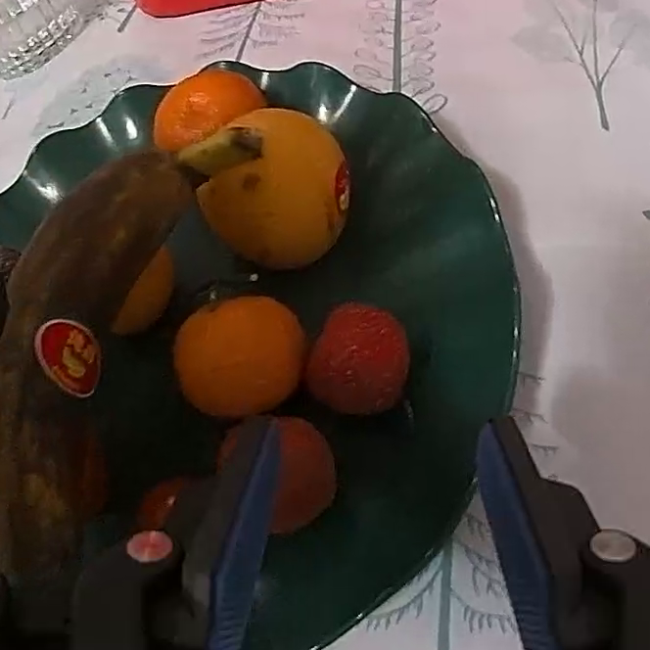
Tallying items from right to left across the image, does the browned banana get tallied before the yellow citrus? No.
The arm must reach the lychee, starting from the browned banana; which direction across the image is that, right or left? Right.
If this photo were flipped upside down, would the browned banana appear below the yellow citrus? No.
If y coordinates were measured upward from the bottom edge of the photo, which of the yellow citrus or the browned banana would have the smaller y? The browned banana.
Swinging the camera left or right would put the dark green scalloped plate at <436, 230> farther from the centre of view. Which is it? Left.
